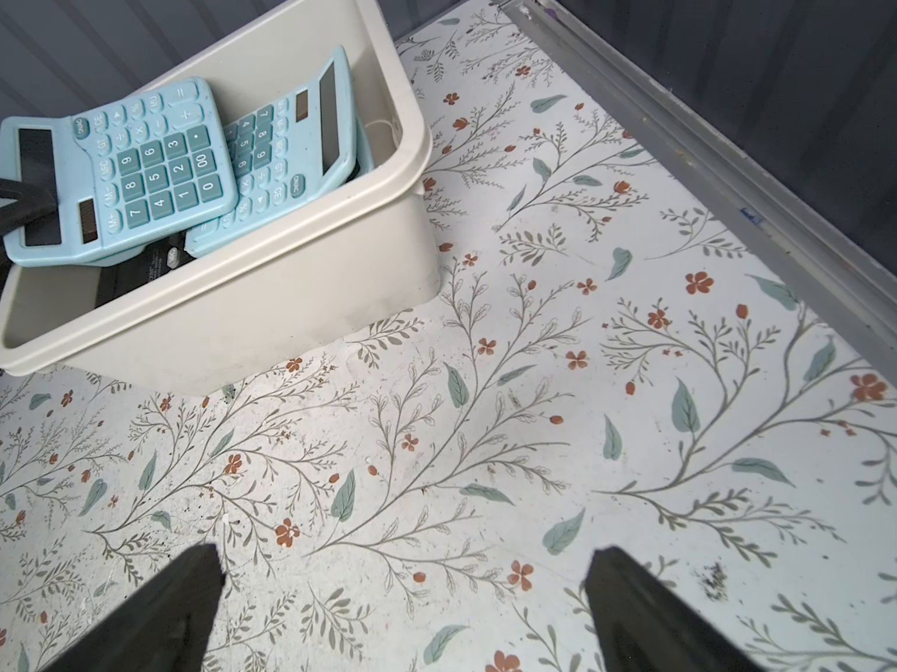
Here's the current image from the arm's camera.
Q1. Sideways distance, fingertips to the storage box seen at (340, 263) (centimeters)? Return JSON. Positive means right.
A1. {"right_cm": -4.3}

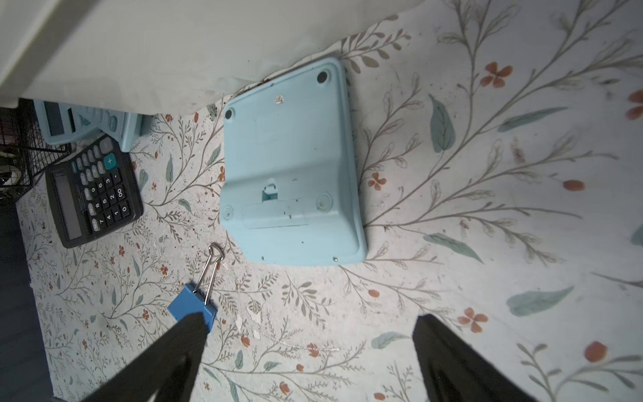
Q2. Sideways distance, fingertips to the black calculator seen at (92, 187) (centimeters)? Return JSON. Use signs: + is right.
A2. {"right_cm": -31.6}

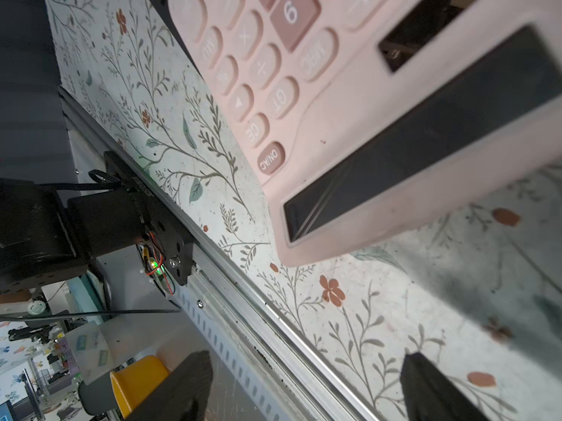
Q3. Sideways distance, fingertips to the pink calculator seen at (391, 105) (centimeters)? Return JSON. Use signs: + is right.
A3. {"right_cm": 2.3}

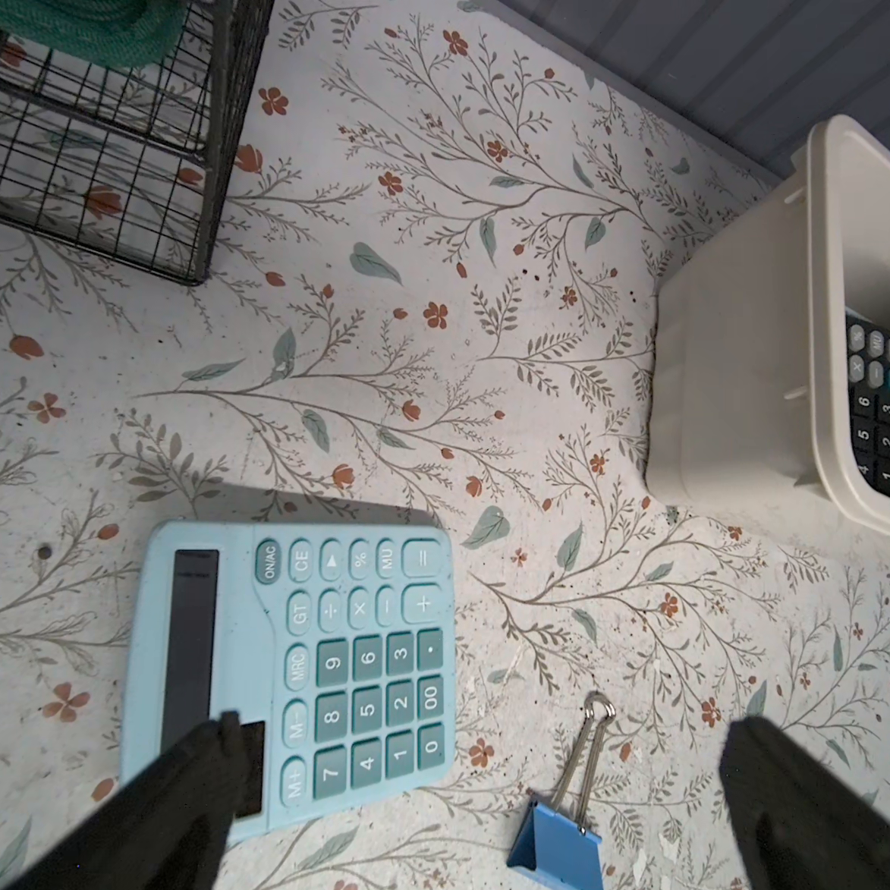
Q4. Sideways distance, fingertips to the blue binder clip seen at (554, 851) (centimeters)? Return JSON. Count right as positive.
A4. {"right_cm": 4.2}

